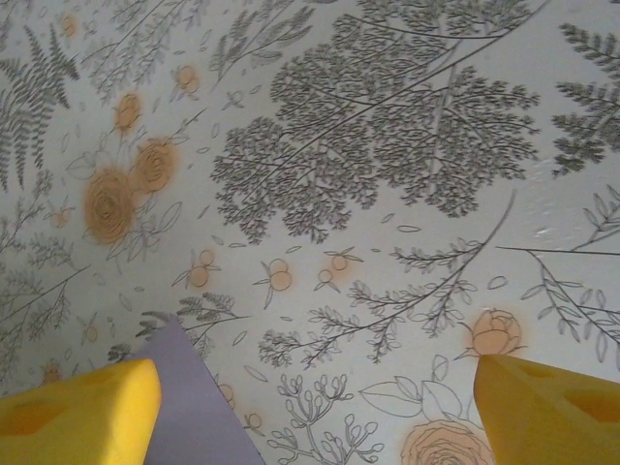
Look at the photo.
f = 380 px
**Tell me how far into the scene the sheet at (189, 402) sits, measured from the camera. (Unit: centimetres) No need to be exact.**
It's roughly 20 cm from the lens.

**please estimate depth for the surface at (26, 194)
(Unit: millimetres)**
Looks like 254 mm.

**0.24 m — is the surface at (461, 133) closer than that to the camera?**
Yes

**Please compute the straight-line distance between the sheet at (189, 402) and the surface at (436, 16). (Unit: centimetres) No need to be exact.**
~22 cm

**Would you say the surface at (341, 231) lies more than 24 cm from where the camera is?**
No

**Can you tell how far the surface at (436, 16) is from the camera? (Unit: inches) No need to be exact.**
About 6 in from the camera.

